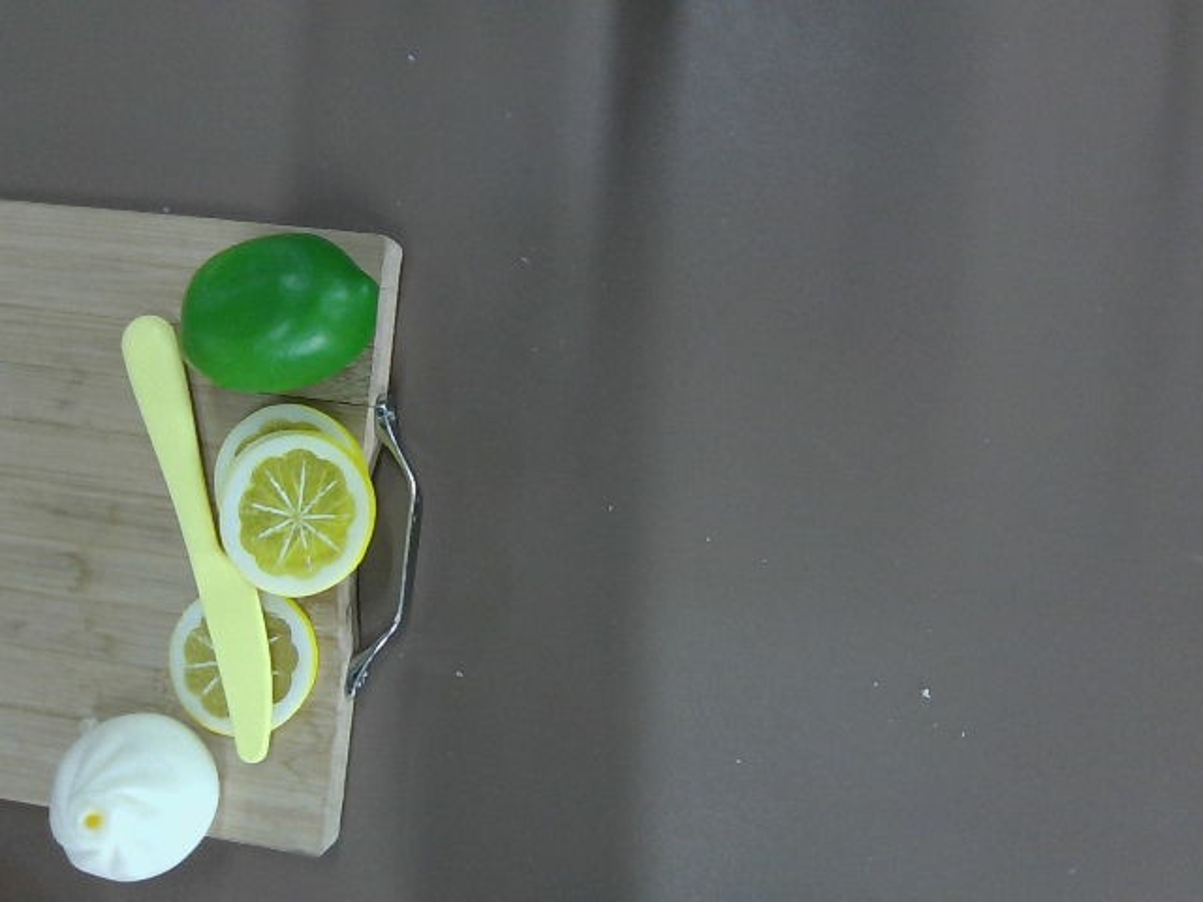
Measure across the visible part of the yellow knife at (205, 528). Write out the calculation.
Real span ≈ 16.9 cm
Edge pixels: (144, 316), (268, 743)
Span in pixels = √((268 − 144)² + (743 − 316)²) = 445 px
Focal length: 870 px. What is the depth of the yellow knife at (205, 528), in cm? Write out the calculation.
Distance from the camera = focal length × real span ÷ span in pixels = 870 × 16.9 ÷ 445 = 33.0 cm
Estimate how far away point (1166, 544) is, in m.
0.313
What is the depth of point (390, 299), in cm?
33.7
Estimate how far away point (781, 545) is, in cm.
32.8
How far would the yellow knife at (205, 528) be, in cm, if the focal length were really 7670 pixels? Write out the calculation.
Distance from the camera = focal length × real span ÷ span in pixels = 7670 × 16.9 ÷ 445 = 291.3 cm
